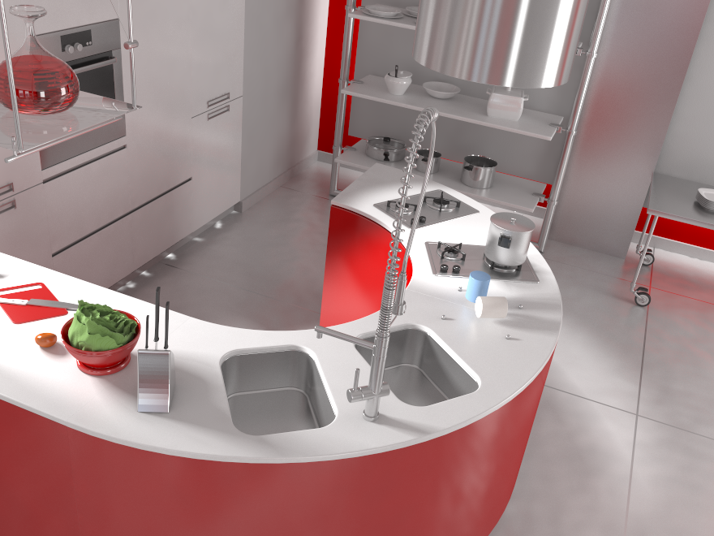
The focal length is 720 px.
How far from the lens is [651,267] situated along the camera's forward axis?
17.0ft

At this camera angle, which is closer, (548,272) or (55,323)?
(55,323)

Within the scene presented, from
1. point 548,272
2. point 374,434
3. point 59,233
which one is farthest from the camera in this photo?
point 59,233

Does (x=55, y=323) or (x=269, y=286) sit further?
(x=269, y=286)

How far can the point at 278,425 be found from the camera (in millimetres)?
2345

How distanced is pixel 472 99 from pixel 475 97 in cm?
6

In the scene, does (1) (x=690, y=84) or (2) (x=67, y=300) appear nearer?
(2) (x=67, y=300)

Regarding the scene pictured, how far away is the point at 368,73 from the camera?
5.49 m

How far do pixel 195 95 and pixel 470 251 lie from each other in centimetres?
210

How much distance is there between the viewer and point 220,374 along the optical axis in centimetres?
225

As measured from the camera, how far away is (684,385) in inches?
156

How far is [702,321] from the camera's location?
4594 millimetres

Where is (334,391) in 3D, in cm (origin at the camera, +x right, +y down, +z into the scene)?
(-7, 39, 224)

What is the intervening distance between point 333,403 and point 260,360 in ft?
1.17

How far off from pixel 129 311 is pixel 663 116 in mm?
3786

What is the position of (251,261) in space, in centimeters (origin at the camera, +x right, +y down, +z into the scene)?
(-68, -4, 467)

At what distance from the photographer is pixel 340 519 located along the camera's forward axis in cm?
214

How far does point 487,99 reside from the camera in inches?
206

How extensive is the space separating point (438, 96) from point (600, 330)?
1937 mm

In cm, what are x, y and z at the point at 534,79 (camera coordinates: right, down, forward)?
(66, -70, 267)

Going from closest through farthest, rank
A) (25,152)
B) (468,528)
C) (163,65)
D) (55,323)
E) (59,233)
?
(25,152) < (55,323) < (468,528) < (59,233) < (163,65)

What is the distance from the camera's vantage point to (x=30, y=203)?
10.9 ft

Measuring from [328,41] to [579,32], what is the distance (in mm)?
3407
